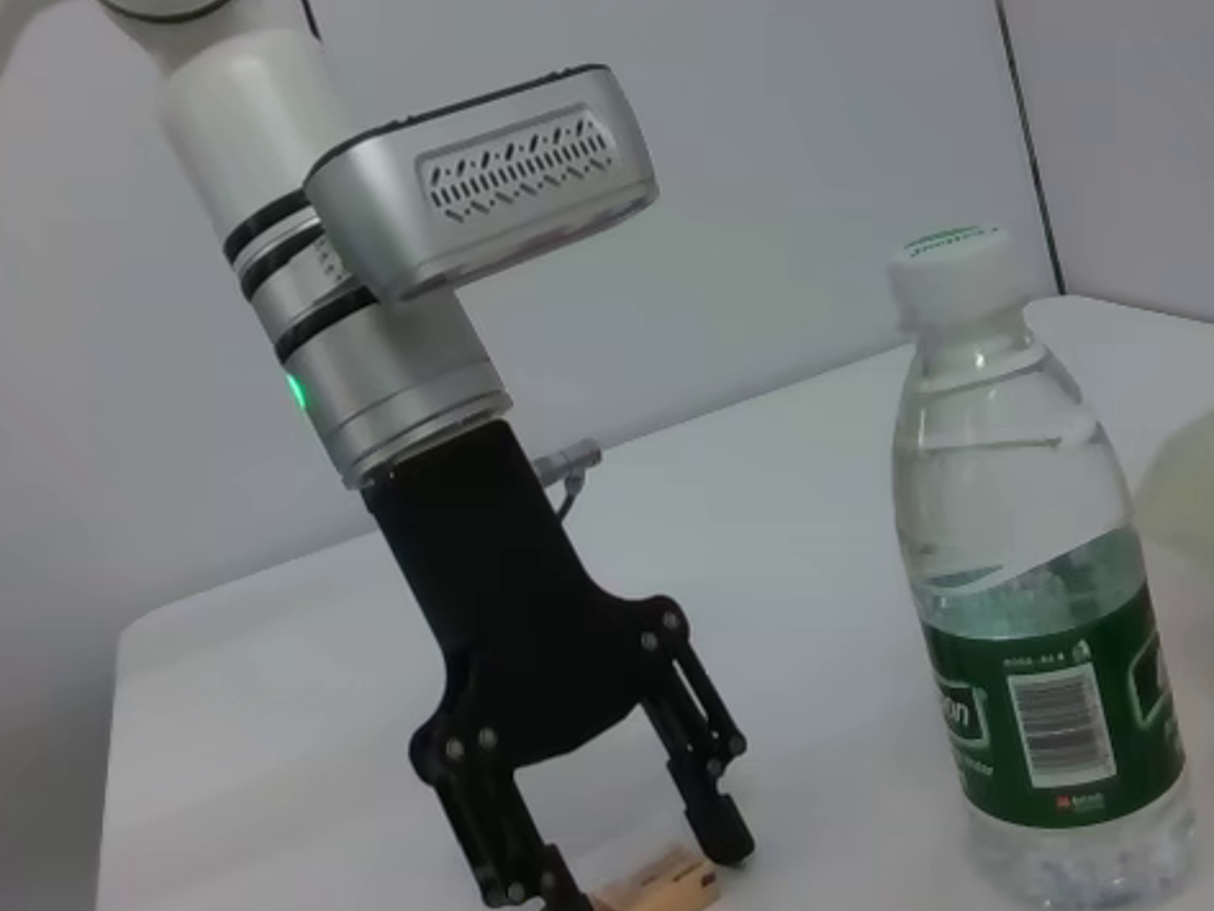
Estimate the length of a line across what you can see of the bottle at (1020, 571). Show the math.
Physical size ≈ 5.7 cm
Edge pixels: (915, 596), (1137, 545)
Size in pixels = sqrt((1137 - 915)^2 + (596 - 545)^2) = 228 px
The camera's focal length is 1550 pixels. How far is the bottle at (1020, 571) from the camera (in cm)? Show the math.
Distance = focal length * physical size / size in pixels = 1550 * 5.7 / 228 = 38.8 cm
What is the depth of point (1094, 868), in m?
0.40
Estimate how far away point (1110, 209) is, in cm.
92.0
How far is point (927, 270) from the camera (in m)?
0.39
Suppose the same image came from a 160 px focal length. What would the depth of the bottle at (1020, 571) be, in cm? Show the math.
Distance = focal length * physical size / size in pixels = 160 * 5.7 / 228 = 4.0 cm
